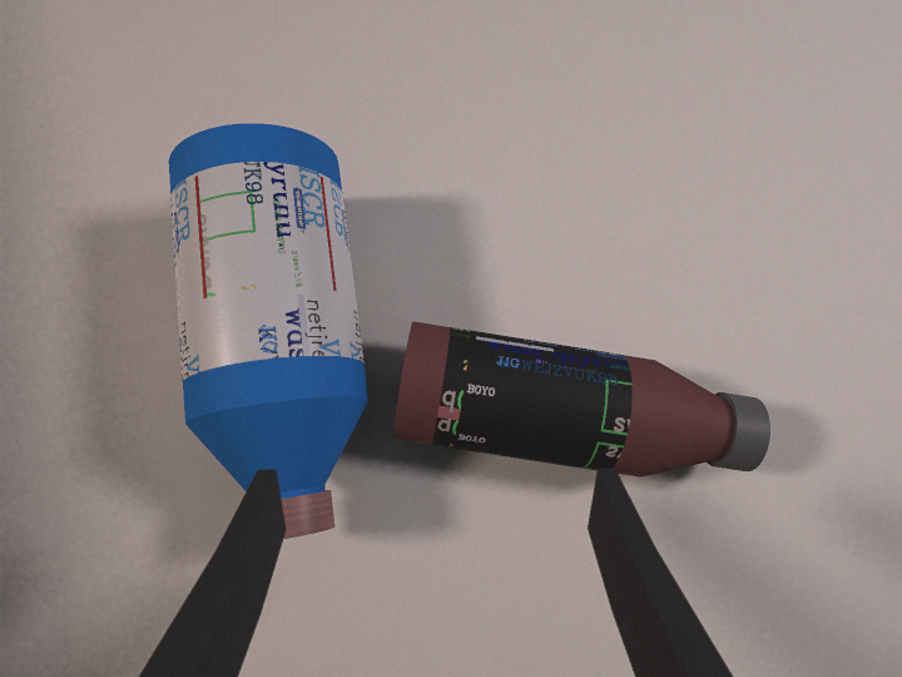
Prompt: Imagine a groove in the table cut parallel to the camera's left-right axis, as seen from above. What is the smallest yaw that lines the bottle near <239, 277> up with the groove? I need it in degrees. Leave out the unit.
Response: 81

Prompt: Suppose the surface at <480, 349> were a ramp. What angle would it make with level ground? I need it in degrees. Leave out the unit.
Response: 34

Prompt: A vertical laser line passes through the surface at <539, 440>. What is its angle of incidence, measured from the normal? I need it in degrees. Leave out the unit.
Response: 46

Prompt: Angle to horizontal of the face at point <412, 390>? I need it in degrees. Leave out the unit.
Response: 16

